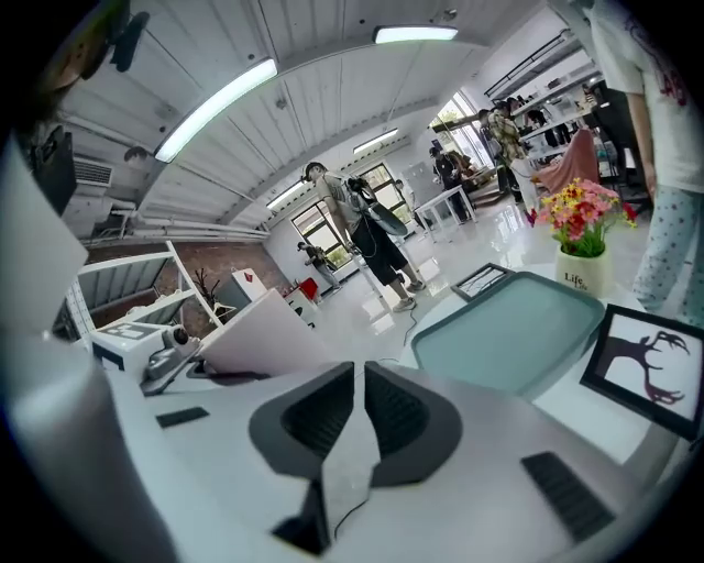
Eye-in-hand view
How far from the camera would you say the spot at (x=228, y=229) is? 255.9 cm
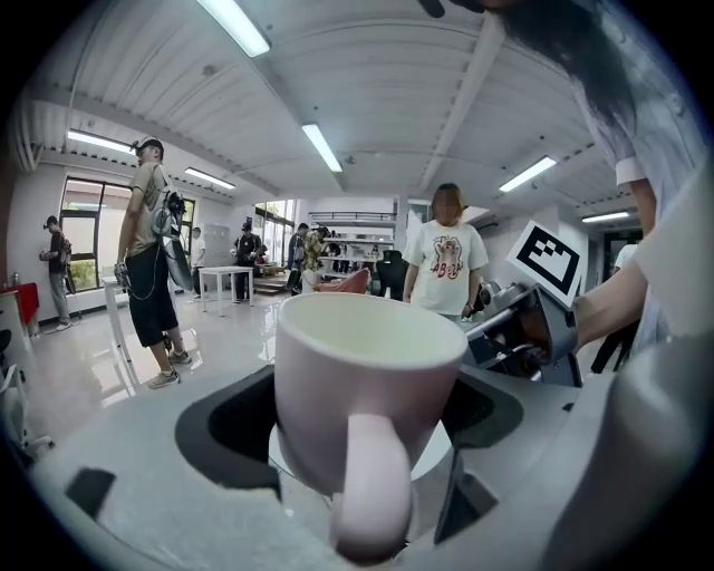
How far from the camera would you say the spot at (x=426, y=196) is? 356.7 cm
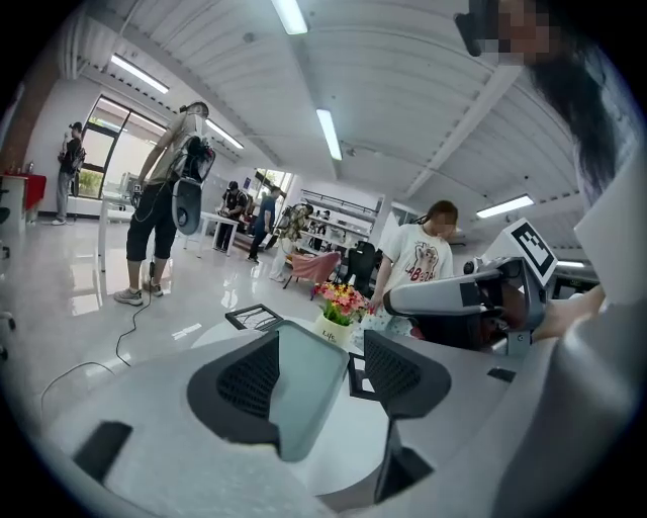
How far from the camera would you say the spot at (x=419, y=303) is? 11.7 cm
